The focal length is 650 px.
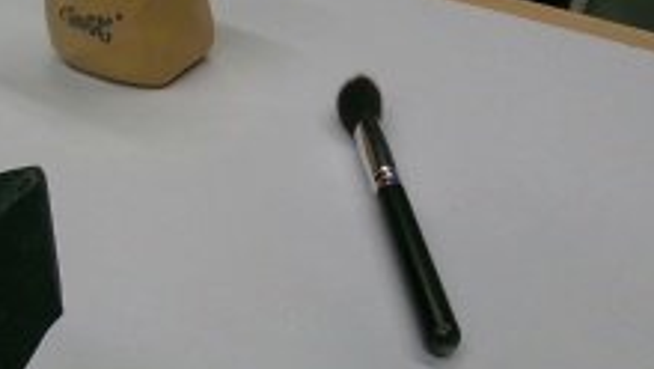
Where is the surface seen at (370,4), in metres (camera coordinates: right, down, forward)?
(0.029, -0.122, 0.433)

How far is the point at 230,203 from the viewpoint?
9.99 inches

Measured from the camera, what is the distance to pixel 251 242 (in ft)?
0.777

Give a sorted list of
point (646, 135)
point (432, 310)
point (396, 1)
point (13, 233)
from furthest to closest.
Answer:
point (396, 1) → point (646, 135) → point (432, 310) → point (13, 233)

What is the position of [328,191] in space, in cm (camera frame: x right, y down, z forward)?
(0.1, 0.3, 26.4)

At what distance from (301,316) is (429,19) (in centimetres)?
26.7

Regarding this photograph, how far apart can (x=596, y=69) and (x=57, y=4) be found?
29.5 cm

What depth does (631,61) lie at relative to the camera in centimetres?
38.8

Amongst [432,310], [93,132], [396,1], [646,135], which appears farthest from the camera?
[396,1]

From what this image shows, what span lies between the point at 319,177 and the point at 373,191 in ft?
0.088

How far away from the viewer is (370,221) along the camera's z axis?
0.251 metres

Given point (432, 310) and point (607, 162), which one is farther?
point (607, 162)

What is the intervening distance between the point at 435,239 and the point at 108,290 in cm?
11.8

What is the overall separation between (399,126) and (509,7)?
0.247 meters

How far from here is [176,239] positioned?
0.770 ft

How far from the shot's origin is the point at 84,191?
0.252 meters

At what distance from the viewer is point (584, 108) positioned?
33.7cm

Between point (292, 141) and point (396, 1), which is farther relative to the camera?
point (396, 1)

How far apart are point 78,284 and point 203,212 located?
0.054 m

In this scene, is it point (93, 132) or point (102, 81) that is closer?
point (93, 132)

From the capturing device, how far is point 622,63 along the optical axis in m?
0.385

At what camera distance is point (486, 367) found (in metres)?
0.200

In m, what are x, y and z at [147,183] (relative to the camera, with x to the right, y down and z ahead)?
(-0.073, -0.001, 0.260)
